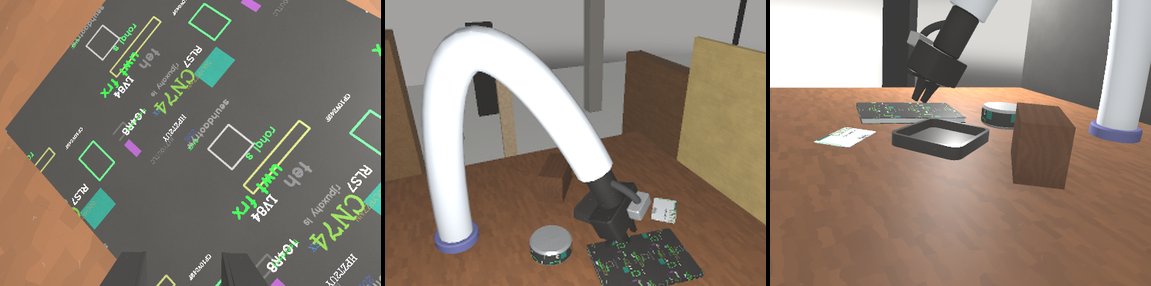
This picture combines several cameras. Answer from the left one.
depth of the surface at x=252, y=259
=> 10.8 centimetres
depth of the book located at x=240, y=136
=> 11.4 centimetres
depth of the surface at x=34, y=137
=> 13.6 centimetres
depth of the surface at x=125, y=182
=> 12.3 centimetres
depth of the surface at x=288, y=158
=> 10.9 centimetres
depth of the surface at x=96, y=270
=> 13.2 centimetres
